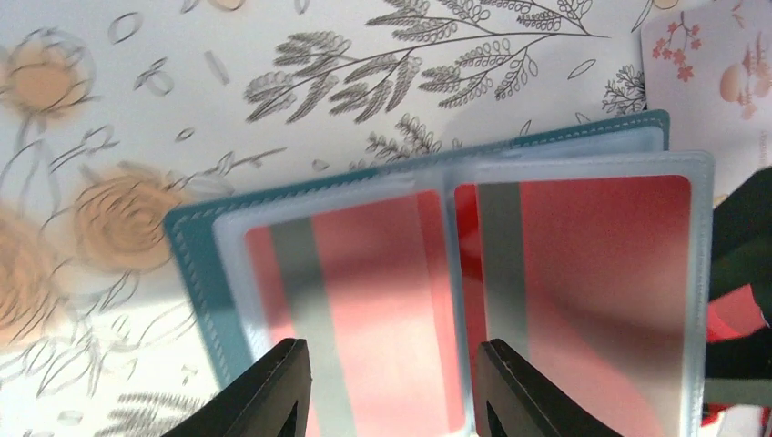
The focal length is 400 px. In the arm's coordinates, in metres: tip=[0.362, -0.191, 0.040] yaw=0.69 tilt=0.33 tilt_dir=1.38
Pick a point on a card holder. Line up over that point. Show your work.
Card holder: at (325, 261)
Where the gripper would land: (375, 318)
Offset right in the picture ≈ -0.014 m
Offset up in the picture ≈ 0.019 m
Picture right, in the arm's axes = (cos(yaw), sin(yaw)) = (cos(0.69), sin(0.69)) = (0.771, 0.637)
Picture up, in the arm's axes = (-sin(yaw), cos(yaw)) = (-0.637, 0.771)
Move = offset right × picture right + offset up × picture up = -0.014 × (0.771, 0.637) + 0.019 × (-0.637, 0.771) = (-0.023, 0.006) m
New position = tip + move = (0.362, -0.191) + (-0.023, 0.006) = (0.339, -0.185) m
Distance to move = √((-0.023)² + 0.006²) = 0.024 m
Lined up to begin with (within 0.02 m)? 0.024 ≥ 0.02, so no
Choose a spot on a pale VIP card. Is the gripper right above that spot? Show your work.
Pale VIP card: at (705, 43)
Where the gripper would land: (375, 318)
Offset right in the picture ≈ 0.118 m
Offset up in the picture ≈ 0.082 m
Picture right, in the arm's axes = (cos(yaw), sin(yaw)) = (cos(0.69), sin(0.69)) = (0.771, 0.637)
Picture up, in the arm's axes = (-sin(yaw), cos(yaw)) = (-0.637, 0.771)
Move = offset right × picture right + offset up × picture up = 0.118 × (0.771, 0.637) + 0.082 × (-0.637, 0.771) = (0.039, 0.138) m
New position = tip + move = (0.362, -0.191) + (0.039, 0.138) = (0.401, -0.053) m
Distance to move = √(0.039² + 0.138²) = 0.143 m
Lined up (within 0.02 m)? 0.143 ≥ 0.02, so no
